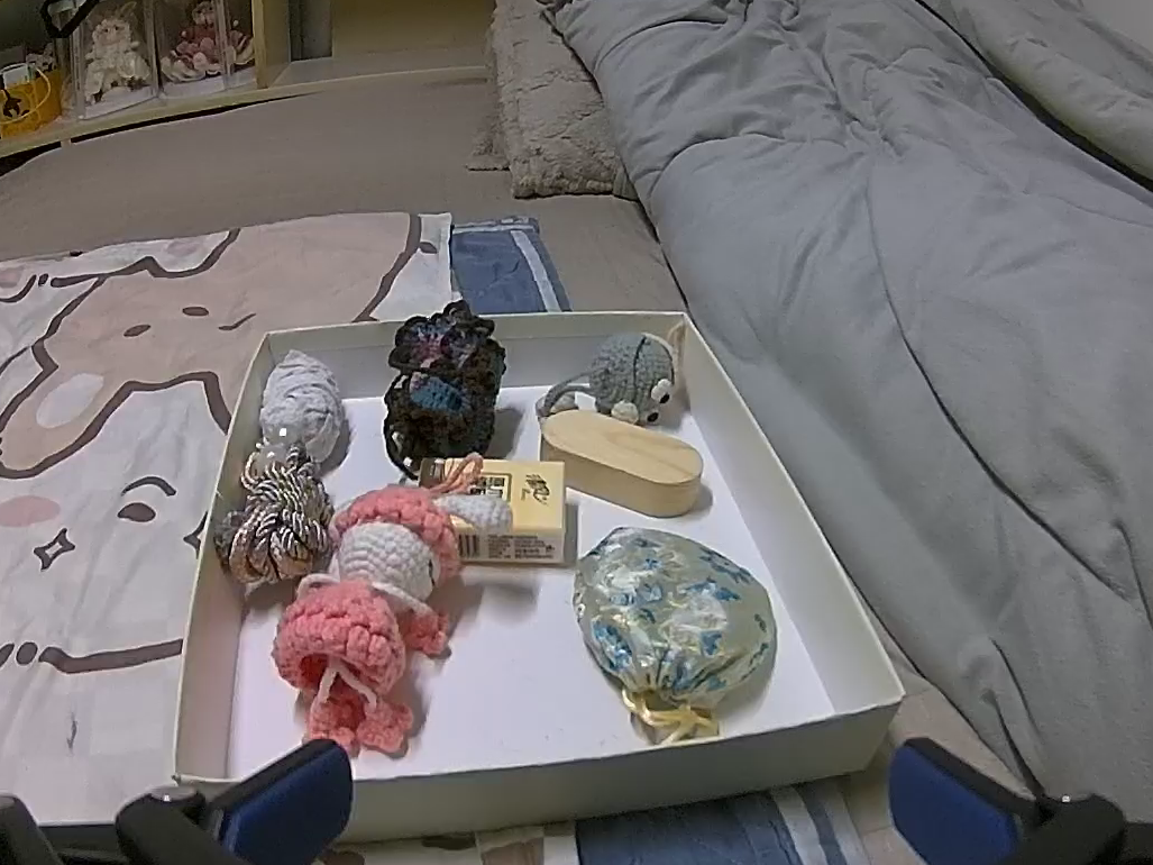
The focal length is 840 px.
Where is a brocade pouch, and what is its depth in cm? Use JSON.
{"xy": [677, 626], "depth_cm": 33.6}
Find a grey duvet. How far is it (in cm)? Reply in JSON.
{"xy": [1004, 265], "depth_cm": 41.4}
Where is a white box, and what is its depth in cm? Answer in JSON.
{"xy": [868, 661], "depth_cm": 33.0}
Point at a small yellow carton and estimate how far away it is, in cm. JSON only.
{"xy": [523, 502], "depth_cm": 39.5}
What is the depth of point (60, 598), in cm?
36.4
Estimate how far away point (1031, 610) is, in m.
0.330
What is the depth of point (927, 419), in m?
0.423
